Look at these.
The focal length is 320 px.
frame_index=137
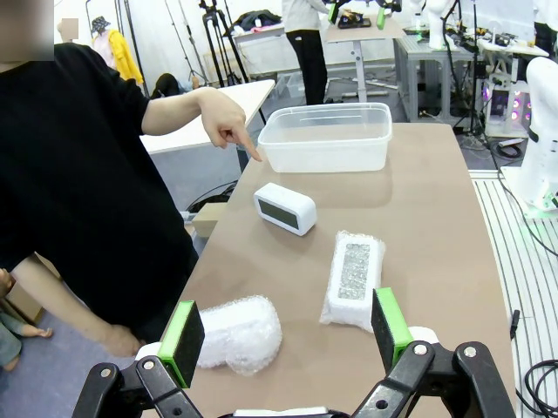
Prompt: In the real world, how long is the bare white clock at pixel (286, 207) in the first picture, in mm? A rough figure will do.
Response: Looks like 140 mm.

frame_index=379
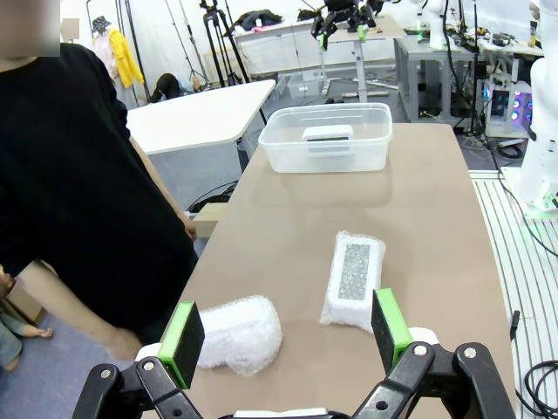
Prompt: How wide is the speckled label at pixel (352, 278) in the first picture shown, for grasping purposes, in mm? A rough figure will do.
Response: Something like 42 mm.

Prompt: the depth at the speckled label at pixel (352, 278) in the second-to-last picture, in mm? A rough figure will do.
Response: It's 480 mm away.

